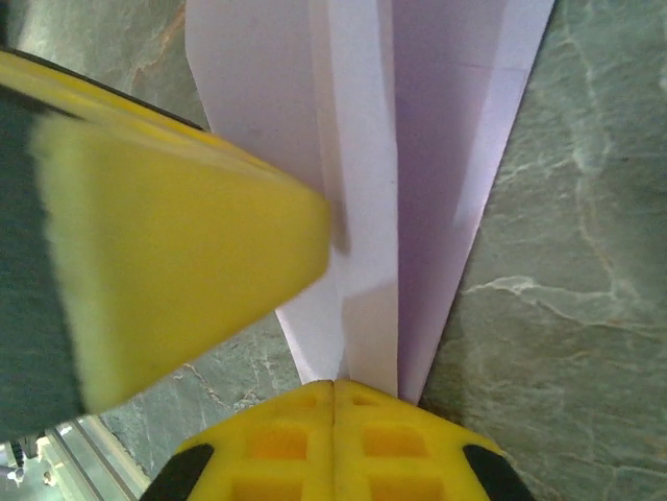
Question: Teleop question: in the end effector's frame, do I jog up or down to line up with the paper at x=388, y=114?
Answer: up

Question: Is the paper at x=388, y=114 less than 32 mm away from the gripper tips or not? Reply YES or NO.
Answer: NO

